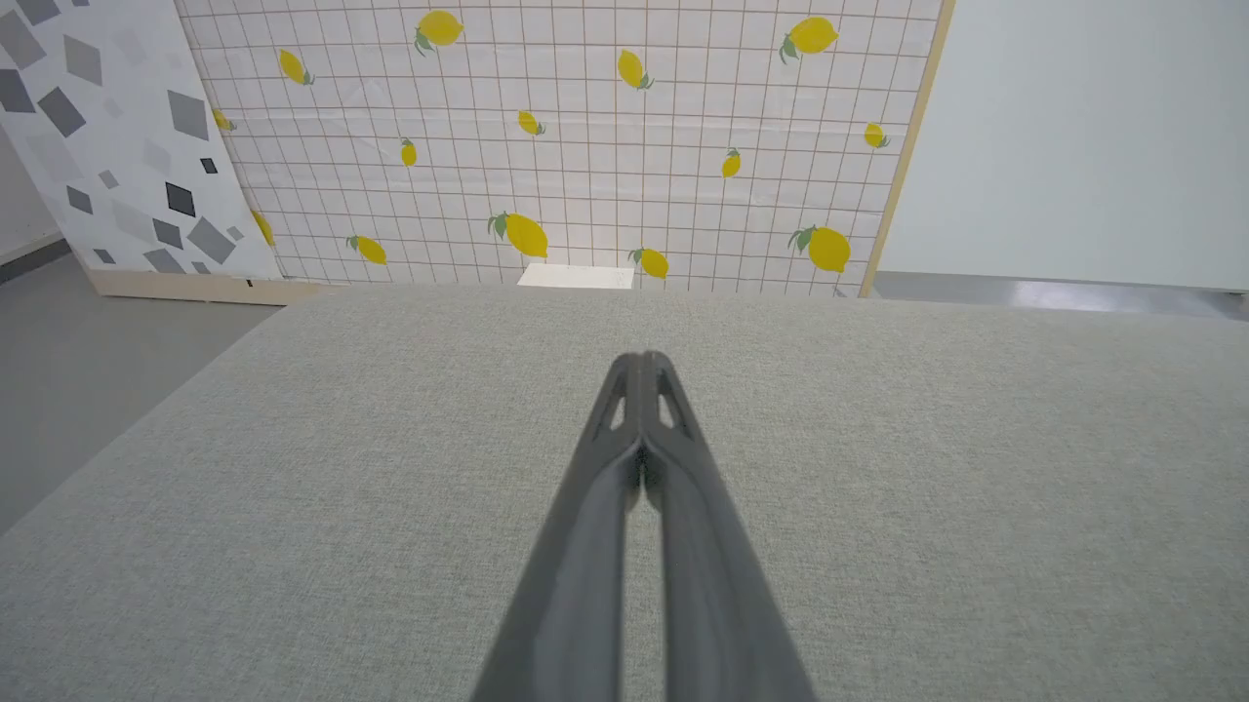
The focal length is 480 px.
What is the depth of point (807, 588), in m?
0.203
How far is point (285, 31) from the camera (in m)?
0.778
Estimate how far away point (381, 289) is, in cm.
47.0
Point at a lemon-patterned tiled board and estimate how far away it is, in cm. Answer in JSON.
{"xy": [474, 137], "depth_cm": 85.3}
